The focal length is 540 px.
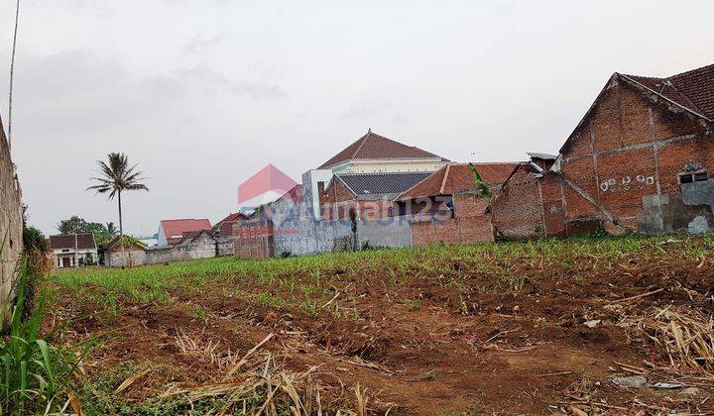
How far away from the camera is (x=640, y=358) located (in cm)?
483

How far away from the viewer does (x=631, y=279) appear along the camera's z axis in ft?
24.7

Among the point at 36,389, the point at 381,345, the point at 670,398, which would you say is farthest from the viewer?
the point at 381,345

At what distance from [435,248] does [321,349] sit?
14.7 meters

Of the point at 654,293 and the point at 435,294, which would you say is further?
the point at 435,294

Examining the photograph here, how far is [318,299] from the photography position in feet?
30.1

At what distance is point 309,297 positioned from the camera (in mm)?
9555

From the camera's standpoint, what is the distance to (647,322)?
5.44m

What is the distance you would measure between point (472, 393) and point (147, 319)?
5.21 meters

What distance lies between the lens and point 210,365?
431cm

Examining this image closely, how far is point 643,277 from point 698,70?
14.7m

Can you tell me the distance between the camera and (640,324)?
5.41m

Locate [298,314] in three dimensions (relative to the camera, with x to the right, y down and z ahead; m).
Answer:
(-0.79, 1.45, 7.36)

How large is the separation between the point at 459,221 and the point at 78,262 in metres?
54.5

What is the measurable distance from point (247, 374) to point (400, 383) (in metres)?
1.23

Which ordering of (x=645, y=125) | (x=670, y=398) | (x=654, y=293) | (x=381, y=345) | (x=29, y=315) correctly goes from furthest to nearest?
(x=645, y=125) > (x=29, y=315) > (x=654, y=293) > (x=381, y=345) > (x=670, y=398)

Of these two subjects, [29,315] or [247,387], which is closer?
[247,387]

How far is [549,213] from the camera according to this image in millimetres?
20688

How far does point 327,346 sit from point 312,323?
960 millimetres

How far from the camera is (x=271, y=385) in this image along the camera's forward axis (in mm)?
3518

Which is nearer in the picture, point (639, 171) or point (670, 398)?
point (670, 398)

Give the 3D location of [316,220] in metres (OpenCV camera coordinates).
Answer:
(-2.40, 0.74, 32.22)

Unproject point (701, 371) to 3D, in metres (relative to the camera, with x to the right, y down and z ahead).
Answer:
(2.79, 1.33, 4.36)
